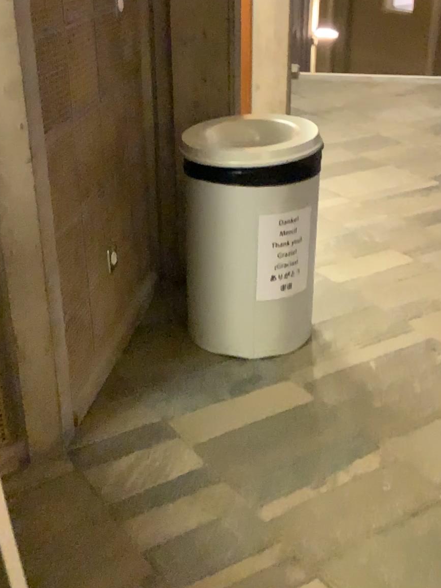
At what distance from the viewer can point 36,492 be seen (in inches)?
82.8

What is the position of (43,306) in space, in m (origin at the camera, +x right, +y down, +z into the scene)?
(-0.44, 0.03, 2.04)

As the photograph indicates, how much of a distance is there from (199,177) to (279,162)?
25cm

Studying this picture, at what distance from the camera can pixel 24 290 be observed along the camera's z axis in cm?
201

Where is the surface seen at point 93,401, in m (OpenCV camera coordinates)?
(-0.39, 0.33, 2.49)

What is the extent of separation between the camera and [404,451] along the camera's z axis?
2246mm

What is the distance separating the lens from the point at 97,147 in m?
2.45

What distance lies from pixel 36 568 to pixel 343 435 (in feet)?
3.04

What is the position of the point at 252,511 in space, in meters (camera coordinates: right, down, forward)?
(0.08, 0.54, 2.02)

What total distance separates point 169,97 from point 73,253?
89 centimetres

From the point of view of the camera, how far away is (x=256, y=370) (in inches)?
104

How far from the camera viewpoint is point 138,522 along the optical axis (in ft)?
6.51

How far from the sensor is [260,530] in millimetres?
1955

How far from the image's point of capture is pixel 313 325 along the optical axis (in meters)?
2.93

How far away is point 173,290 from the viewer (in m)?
3.20
